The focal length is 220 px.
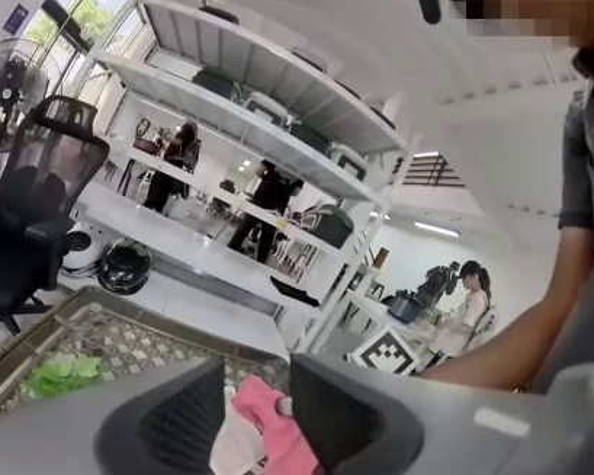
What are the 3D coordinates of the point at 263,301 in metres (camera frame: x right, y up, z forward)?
(-0.310, -0.615, 2.012)

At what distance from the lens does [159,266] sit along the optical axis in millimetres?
1570

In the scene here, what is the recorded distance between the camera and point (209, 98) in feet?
3.099

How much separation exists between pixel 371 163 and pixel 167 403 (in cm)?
204.0

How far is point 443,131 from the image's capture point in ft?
7.372

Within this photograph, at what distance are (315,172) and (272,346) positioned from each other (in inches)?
52.35

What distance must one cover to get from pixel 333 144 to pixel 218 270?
3.715ft

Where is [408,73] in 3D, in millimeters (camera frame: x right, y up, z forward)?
(1198, 1672, 1899)

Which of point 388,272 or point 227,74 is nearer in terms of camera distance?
point 227,74

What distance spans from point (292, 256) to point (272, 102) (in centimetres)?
360.0

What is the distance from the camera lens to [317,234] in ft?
4.540

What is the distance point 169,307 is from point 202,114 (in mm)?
1370

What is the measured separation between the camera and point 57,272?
543 millimetres

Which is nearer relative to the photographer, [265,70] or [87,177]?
[87,177]

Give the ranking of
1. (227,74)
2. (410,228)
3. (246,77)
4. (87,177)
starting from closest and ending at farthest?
(87,177), (227,74), (246,77), (410,228)

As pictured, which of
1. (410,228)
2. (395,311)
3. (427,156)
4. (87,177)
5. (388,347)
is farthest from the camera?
(410,228)

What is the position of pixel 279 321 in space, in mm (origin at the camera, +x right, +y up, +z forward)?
(-151, -803, 1980)

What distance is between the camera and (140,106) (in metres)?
4.428

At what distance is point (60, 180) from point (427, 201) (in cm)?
556.0

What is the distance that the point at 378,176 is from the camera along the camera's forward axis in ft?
5.758

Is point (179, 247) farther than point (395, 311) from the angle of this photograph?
No

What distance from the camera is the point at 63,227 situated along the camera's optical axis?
0.478m

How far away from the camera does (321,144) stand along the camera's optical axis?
138.9cm
